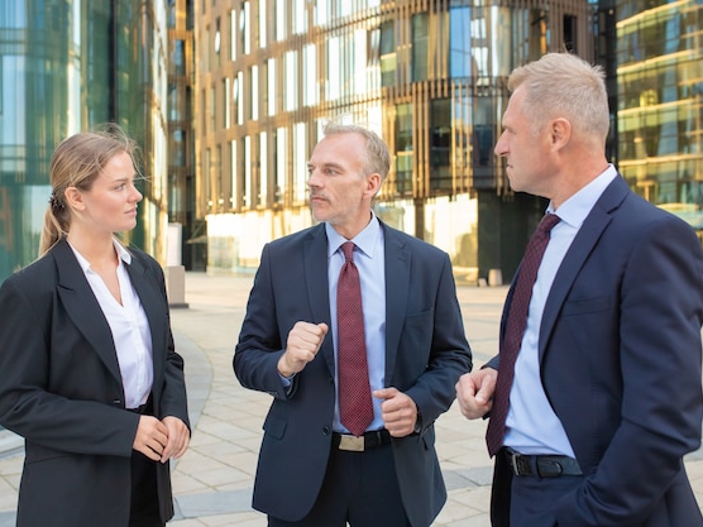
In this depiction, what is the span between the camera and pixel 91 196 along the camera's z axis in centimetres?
244

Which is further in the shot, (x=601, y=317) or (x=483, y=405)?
(x=483, y=405)

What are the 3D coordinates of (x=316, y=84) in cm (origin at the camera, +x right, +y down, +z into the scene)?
(-173, -895, 3909)

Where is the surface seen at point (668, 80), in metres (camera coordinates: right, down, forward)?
(12.00, -6.95, 29.79)

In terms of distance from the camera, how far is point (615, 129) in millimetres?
32773

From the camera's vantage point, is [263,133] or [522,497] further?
[263,133]

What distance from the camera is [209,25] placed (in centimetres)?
5058

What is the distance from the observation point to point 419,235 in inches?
1383

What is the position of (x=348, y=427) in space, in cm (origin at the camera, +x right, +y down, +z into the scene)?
(-1, 55, 260)

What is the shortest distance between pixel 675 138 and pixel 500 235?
26.3ft

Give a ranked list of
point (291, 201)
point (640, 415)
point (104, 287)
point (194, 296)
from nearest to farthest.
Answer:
point (640, 415)
point (104, 287)
point (194, 296)
point (291, 201)

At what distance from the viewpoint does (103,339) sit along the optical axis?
2.32m

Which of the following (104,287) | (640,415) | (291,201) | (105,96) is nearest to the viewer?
(640,415)

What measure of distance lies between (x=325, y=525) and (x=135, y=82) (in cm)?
951

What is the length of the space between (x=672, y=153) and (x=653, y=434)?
30539mm

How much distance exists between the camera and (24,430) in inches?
87.6

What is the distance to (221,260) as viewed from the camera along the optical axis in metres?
50.2

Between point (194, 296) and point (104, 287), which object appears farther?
point (194, 296)

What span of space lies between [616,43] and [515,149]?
110 ft

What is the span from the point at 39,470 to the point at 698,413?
1788 millimetres

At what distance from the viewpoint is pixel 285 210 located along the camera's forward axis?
42.3 m

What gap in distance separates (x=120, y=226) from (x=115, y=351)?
16.1 inches

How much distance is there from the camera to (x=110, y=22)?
29.4 ft
